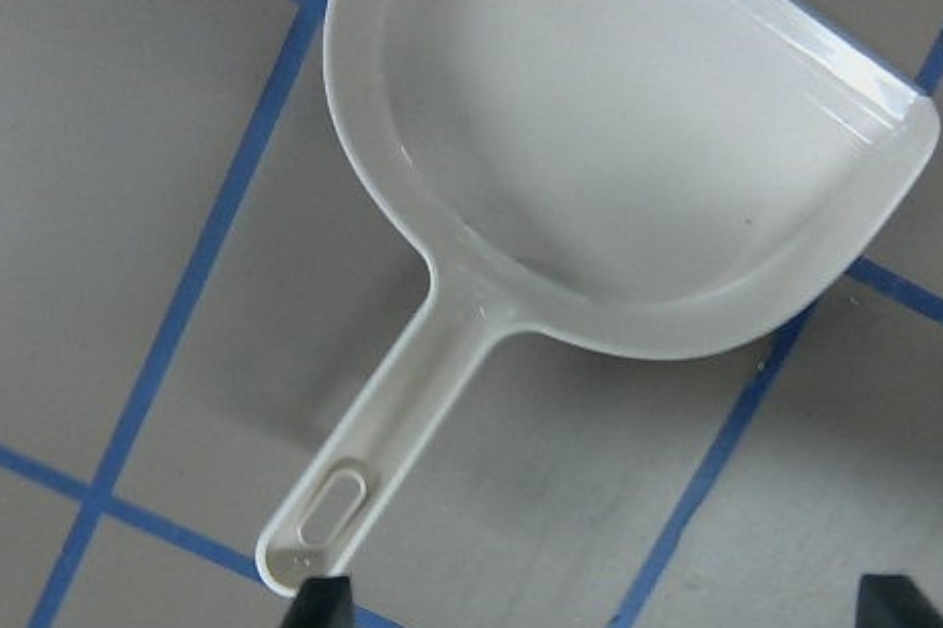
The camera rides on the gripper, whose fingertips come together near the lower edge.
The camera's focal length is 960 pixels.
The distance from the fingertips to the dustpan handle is 20.4 cm.
